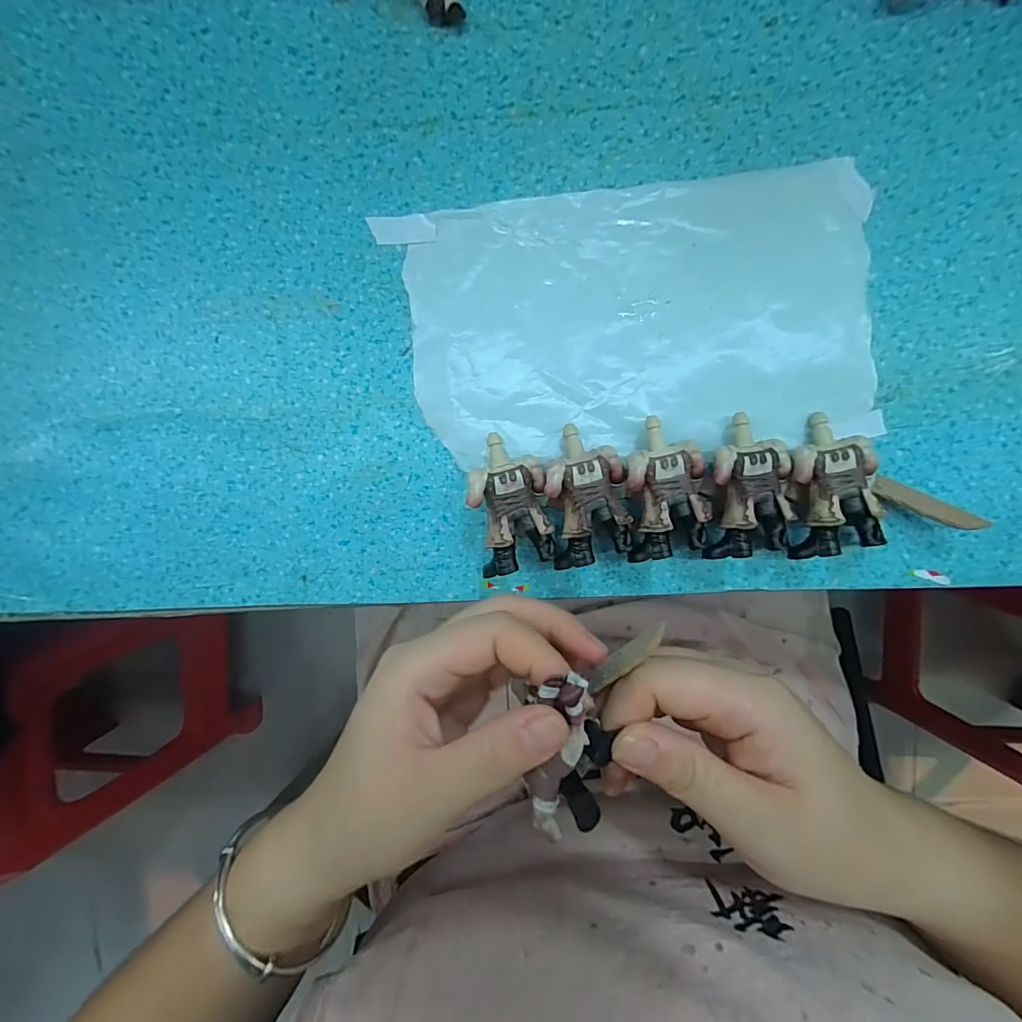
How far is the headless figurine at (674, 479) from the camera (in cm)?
21.3
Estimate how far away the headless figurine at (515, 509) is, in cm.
21.7
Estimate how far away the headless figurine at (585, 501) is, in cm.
21.5
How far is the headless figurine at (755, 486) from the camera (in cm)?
21.0
